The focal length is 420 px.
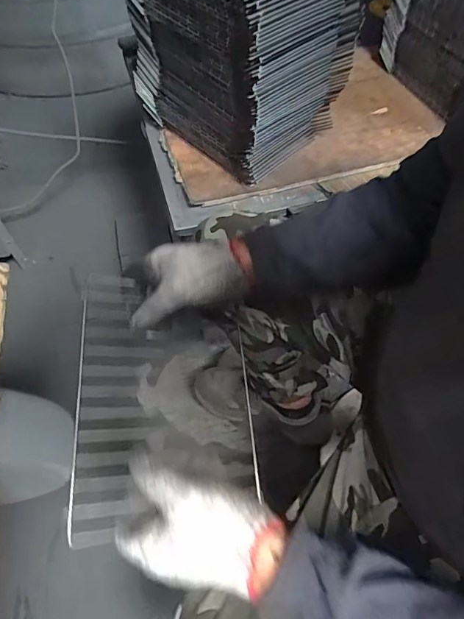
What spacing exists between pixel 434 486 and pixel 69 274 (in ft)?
3.644

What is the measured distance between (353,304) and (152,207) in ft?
2.676

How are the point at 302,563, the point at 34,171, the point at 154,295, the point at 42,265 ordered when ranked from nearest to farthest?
the point at 302,563 < the point at 154,295 < the point at 42,265 < the point at 34,171

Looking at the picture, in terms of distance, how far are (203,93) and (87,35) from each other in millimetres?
1022

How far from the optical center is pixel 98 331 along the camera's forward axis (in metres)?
0.443

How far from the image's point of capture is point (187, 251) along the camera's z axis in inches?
17.94

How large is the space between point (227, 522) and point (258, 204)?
0.502m

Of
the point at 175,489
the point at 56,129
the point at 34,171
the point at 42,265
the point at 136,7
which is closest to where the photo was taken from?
the point at 175,489

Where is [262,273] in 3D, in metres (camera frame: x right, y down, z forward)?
(0.034, -0.042, 0.464)

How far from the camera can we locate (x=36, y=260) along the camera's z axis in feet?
3.809

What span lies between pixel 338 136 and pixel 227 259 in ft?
1.615

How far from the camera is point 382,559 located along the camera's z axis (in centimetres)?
35.3

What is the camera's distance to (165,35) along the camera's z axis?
586 millimetres

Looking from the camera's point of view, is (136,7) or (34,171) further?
(34,171)

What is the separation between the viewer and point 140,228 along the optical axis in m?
1.176

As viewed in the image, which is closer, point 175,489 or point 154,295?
point 175,489

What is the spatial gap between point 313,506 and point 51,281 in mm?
949

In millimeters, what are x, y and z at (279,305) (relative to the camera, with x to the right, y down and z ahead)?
(63, -8, 553)

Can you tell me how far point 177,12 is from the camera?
1.776 ft

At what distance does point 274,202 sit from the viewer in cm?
71.7

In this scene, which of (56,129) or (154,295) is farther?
(56,129)

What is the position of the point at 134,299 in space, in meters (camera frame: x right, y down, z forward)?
(-0.110, -0.012, 0.472)

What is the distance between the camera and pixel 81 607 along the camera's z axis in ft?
2.641
